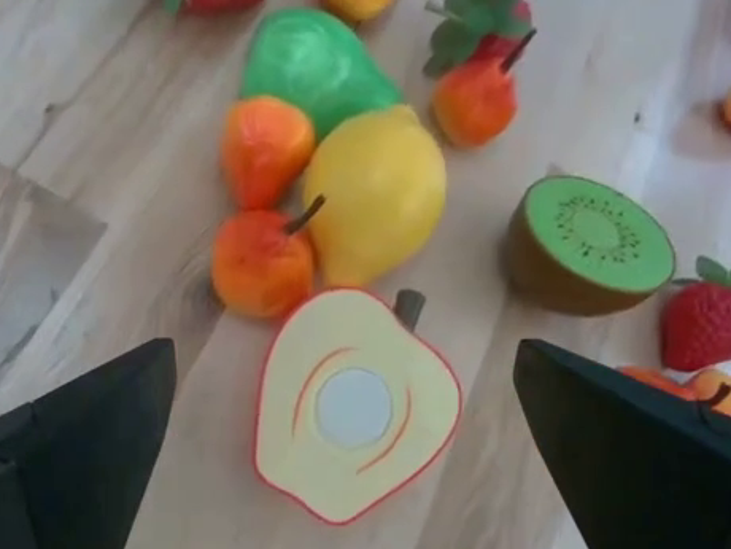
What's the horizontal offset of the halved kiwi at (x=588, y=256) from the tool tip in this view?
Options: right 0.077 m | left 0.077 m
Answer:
right 0.077 m
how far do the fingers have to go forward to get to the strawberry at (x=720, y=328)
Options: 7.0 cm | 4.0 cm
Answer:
7.0 cm
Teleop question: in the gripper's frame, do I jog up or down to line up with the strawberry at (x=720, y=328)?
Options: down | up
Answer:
down
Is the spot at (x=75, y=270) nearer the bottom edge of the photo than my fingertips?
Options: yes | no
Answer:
no
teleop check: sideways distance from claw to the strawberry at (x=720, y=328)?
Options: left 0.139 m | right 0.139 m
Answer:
right 0.139 m
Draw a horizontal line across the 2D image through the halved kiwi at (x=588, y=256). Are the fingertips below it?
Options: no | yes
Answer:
yes
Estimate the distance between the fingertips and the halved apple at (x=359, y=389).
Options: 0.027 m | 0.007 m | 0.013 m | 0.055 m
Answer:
0.027 m
